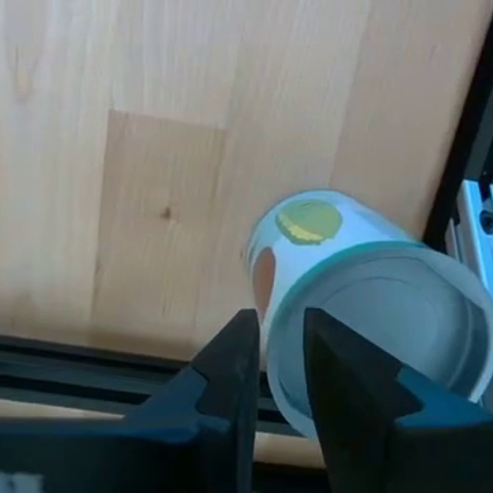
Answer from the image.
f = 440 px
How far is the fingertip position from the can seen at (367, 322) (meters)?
0.036 meters
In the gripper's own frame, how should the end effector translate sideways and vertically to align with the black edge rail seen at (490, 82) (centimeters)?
right 9.9 centimeters, up 5.9 centimeters
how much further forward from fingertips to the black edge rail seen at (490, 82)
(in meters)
0.104 meters
